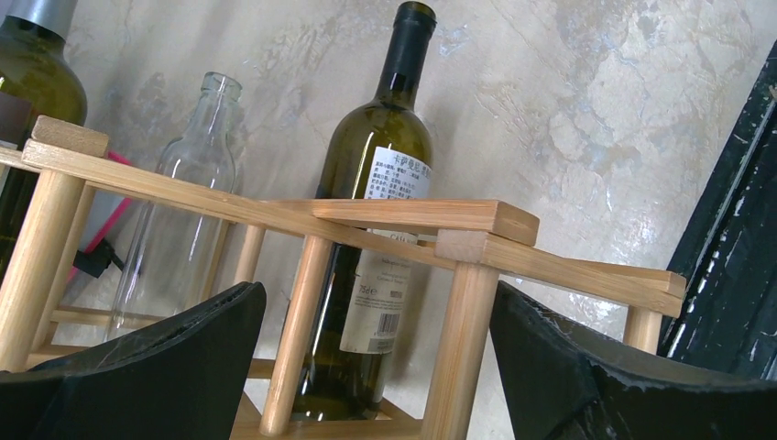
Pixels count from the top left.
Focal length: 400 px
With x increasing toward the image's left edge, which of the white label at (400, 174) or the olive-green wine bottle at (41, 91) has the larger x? the olive-green wine bottle
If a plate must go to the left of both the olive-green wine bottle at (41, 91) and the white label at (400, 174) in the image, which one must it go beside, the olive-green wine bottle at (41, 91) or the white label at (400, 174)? the olive-green wine bottle
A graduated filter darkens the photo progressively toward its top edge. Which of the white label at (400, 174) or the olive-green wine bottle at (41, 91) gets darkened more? the olive-green wine bottle
